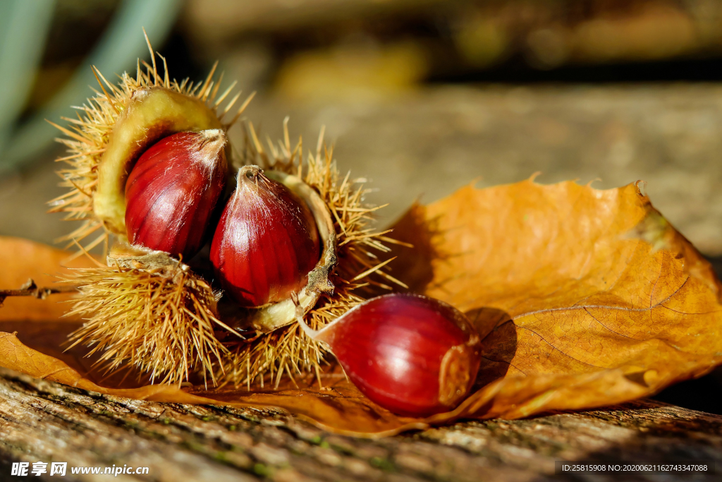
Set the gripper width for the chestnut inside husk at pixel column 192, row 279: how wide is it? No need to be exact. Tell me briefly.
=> My estimate is 3 in.
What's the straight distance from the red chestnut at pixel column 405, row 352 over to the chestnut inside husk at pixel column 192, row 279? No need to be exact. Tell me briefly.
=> About 2 in.
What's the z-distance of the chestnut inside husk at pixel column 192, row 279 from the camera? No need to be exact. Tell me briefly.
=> It's roughly 5 in from the lens.
